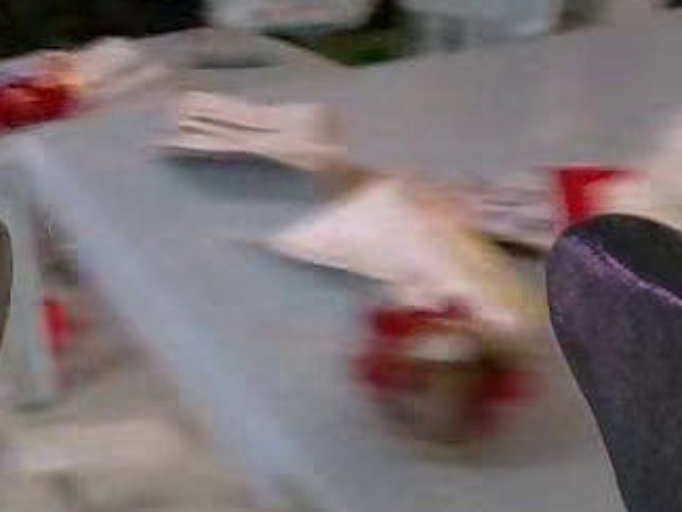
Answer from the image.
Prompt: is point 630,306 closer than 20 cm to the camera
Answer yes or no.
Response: Yes

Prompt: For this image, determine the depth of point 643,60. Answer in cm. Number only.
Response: 88.0

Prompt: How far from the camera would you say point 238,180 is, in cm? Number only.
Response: 51.5

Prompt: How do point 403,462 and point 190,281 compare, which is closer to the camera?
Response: point 403,462

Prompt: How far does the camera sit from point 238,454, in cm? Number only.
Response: 33.8

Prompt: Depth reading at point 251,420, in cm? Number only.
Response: 33.1

